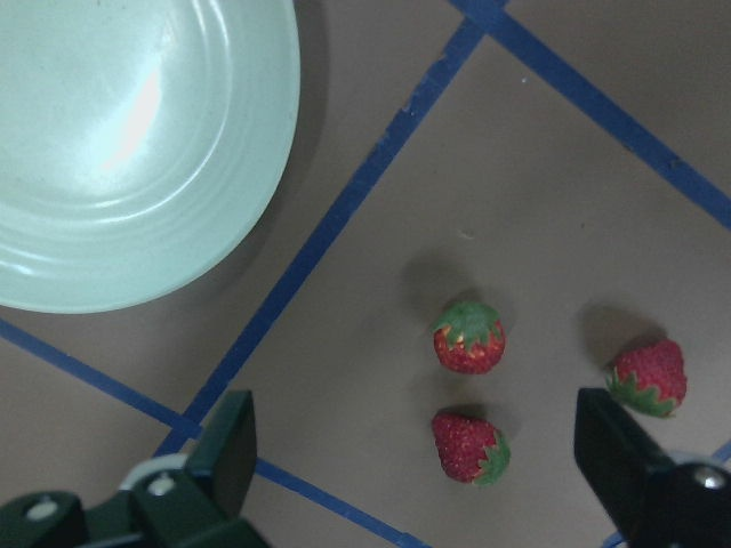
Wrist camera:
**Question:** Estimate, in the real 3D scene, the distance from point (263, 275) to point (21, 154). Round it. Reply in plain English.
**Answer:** ~11 centimeters

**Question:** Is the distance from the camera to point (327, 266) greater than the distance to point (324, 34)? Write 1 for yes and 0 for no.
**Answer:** 1

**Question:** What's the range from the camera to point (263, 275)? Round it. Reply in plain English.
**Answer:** Around 24 centimeters.

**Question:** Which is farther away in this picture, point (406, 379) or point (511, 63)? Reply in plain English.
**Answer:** Point (406, 379) lies farther out.

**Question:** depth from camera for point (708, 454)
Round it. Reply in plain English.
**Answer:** Looks like 28 centimeters.

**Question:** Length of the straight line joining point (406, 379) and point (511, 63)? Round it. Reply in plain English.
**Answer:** About 15 centimeters, straight-line.

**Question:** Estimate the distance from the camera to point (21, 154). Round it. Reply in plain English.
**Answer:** It's about 21 centimeters away.

